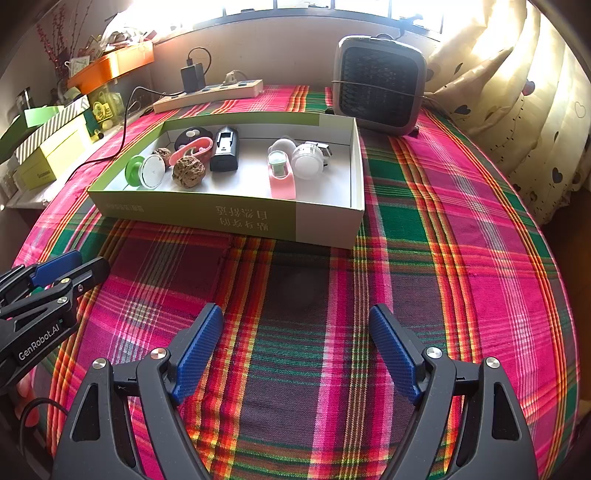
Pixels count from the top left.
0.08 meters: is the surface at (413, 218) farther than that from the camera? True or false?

True.

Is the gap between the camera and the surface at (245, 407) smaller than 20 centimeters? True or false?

True.

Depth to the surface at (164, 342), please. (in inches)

4.3 inches.

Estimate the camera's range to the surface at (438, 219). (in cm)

16.4 centimeters.

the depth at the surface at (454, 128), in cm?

33.5 centimeters.

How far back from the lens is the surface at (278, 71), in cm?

44.9 centimeters.

